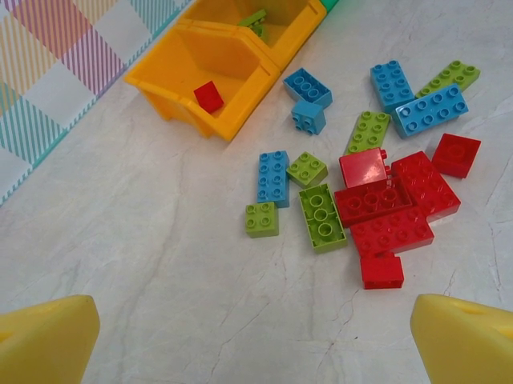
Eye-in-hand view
Question: If you removed whichever of the lime green lego at (329, 238) or the glossy red brick at (457, 151) is further right in the image, which would remain?
Answer: the lime green lego

Question: A tight bounding box around the glossy red brick at (457, 151) must grow to also include the lime green lego at (329, 238). Which side edge has to be pushed outward, the left or right one?
Answer: left

Question: Which of the small blue lego at (390, 84) or the glossy red brick at (457, 151) has the larger y coordinate if y increases downward in the image?
Answer: the glossy red brick

